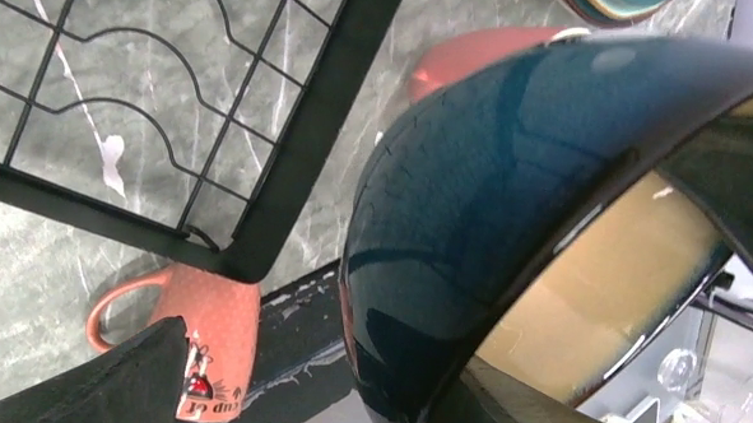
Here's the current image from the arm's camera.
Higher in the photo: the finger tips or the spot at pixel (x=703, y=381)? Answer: The finger tips
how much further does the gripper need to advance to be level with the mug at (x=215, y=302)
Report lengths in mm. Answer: Approximately 93 millimetres
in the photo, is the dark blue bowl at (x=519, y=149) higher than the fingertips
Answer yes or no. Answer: Yes
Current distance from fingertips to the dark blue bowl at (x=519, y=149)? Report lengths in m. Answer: Approximately 0.077 metres
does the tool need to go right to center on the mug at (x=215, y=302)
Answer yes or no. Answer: No
